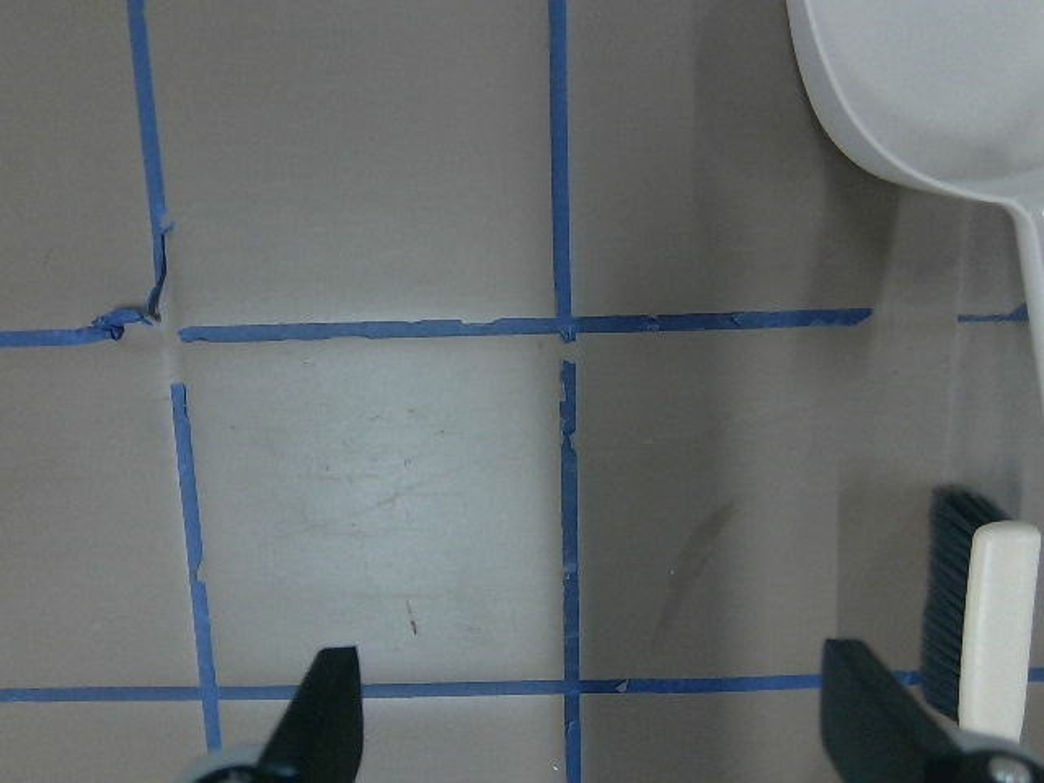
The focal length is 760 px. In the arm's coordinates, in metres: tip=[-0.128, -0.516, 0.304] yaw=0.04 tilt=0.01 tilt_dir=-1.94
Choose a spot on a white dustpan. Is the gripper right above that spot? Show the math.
White dustpan: at (925, 88)
Going straight down, the gripper lands at: (552, 426)
Gap right in the picture ≈ 0.218 m
Gap up in the picture ≈ 0.193 m
Picture right, in the arm's axes = (cos(yaw), sin(yaw)) = (cos(0.04), sin(0.04)) = (0.999, 0.040)
Picture up, in the arm's axes = (-sin(yaw), cos(yaw)) = (-0.040, 0.999)
Move = gap right · picture right + gap up · picture up = 0.218 · (0.999, 0.040) + 0.193 · (-0.040, 0.999) = (0.210, 0.202) m
Goal = tip + move = (-0.128, -0.516) + (0.210, 0.202) = (0.082, -0.314) m
Length of the move = √(0.210² + 0.202²) = 0.291 m
Lined up (within 0.02 m)? 0.291 ≥ 0.02, so no
